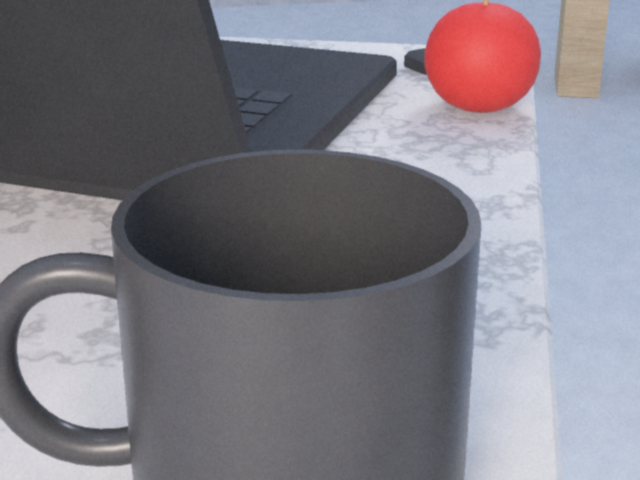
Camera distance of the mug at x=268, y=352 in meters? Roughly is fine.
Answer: 0.23
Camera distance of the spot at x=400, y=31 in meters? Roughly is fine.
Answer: 3.63
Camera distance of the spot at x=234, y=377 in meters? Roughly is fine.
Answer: 0.24
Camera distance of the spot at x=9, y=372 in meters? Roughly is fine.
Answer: 0.28
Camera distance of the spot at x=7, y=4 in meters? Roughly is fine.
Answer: 0.42
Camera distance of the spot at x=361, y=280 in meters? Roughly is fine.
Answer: 0.32
